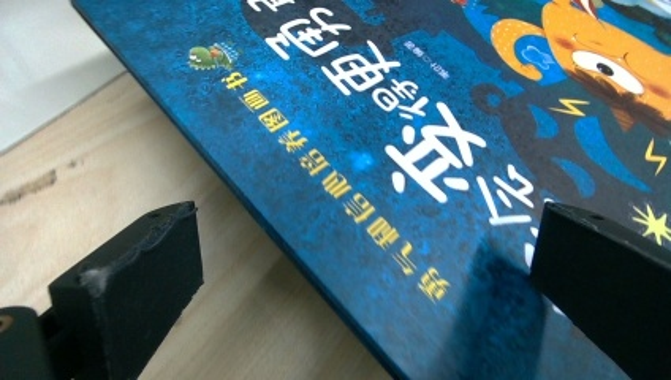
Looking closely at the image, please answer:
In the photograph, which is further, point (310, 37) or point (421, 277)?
point (310, 37)

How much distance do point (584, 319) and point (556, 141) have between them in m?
0.068

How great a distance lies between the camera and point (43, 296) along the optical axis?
0.354 ft

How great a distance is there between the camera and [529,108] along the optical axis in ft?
0.419

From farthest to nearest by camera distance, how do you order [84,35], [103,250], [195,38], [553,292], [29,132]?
[84,35] → [29,132] → [195,38] → [553,292] → [103,250]

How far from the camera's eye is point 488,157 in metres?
0.107

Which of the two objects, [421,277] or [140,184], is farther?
[140,184]

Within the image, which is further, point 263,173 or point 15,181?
point 15,181

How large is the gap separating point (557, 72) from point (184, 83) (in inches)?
5.95

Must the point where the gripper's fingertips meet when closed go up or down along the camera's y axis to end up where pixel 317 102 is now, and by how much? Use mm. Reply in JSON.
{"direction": "up", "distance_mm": 34}

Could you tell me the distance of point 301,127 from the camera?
0.099 meters

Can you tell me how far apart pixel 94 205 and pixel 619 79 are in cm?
22.9

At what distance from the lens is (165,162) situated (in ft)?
0.453

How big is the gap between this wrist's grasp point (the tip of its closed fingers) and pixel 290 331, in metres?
0.049

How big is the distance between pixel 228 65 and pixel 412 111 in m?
0.059

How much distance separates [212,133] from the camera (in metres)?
0.092

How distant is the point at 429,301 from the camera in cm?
8.2

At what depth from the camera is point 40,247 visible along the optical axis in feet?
0.374

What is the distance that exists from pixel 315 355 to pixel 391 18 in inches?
5.32

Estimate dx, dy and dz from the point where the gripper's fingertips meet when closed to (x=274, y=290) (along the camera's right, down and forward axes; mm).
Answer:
(-32, 29, 11)

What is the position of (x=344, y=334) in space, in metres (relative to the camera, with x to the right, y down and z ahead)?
(0.003, 0.052, 0.124)

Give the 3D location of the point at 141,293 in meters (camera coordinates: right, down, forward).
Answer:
(-0.035, 0.019, 0.062)

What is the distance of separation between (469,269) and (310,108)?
0.063 metres

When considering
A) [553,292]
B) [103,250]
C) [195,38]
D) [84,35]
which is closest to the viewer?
[103,250]

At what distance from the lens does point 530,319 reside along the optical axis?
8.4cm

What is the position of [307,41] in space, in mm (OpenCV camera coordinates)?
(-10, -52, 121)

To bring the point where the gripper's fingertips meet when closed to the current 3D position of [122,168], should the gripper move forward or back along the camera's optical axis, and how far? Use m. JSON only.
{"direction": "forward", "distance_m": 0.019}
